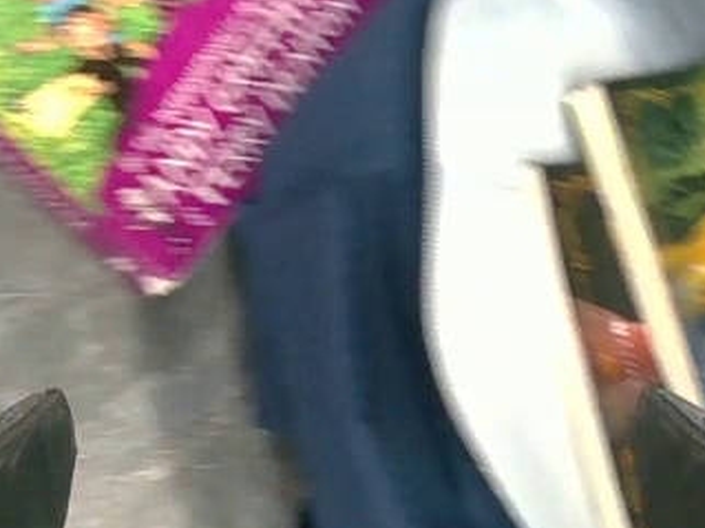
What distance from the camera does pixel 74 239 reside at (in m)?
0.283

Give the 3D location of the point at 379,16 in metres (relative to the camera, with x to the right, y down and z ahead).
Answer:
(0.007, -0.069, 0.268)

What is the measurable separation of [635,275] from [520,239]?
0.164ft

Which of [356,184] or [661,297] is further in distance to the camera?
[661,297]

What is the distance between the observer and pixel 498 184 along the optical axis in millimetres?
318

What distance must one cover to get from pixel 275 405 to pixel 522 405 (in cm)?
8.0

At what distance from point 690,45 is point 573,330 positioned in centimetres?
13.7

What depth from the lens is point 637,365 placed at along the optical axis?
33.2cm

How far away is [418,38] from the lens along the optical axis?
25.2cm

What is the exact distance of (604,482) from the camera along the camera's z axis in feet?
1.046

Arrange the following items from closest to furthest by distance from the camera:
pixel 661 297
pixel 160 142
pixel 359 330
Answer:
1. pixel 359 330
2. pixel 160 142
3. pixel 661 297

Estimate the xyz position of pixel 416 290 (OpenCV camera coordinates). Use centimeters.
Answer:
(1.6, 0.7, 23.4)

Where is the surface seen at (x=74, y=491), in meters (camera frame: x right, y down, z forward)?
(-0.080, 0.065, 0.272)

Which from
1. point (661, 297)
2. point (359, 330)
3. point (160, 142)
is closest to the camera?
point (359, 330)

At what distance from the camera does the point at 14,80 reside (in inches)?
10.07

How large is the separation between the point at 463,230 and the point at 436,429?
3.34 inches

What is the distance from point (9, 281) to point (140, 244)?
39 millimetres

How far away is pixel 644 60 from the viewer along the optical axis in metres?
0.366

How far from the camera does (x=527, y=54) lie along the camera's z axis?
32.9 centimetres

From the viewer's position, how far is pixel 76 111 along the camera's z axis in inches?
10.37

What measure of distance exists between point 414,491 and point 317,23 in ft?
0.509

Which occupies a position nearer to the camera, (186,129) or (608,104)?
(186,129)

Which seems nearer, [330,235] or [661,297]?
[330,235]
